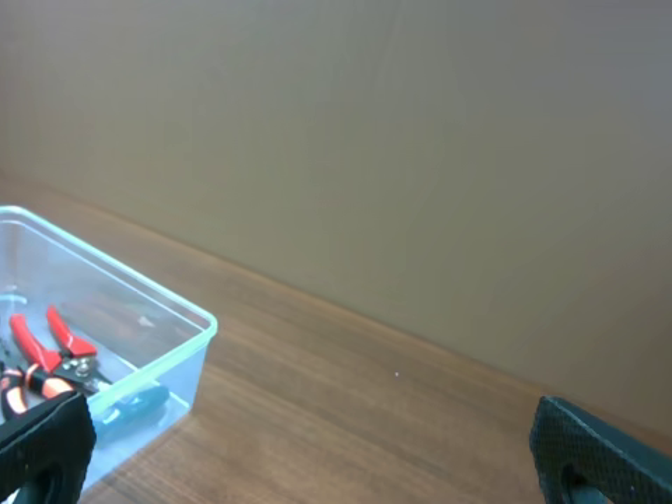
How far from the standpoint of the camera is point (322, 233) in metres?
0.649

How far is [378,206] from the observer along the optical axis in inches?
24.11

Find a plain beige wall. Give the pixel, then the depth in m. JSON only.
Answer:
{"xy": [429, 140], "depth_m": 0.567}

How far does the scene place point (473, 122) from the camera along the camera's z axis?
0.545 m

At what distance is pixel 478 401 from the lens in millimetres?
543

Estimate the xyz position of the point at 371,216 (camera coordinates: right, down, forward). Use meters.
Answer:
(0.047, -0.048, 0.619)

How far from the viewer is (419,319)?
64.3 centimetres

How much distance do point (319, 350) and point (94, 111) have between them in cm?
53.4

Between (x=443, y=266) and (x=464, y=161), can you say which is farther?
(x=443, y=266)

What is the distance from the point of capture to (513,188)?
1.816ft

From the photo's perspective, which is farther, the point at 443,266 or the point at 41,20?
the point at 41,20

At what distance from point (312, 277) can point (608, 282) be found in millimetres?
378

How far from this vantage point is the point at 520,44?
0.508 m

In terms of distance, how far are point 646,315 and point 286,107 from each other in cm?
51.3

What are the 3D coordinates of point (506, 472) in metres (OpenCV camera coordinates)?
(0.165, 0.215, 0.450)

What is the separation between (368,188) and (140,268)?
0.334m

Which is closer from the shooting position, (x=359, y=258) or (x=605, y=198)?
(x=605, y=198)

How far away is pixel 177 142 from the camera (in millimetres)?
681
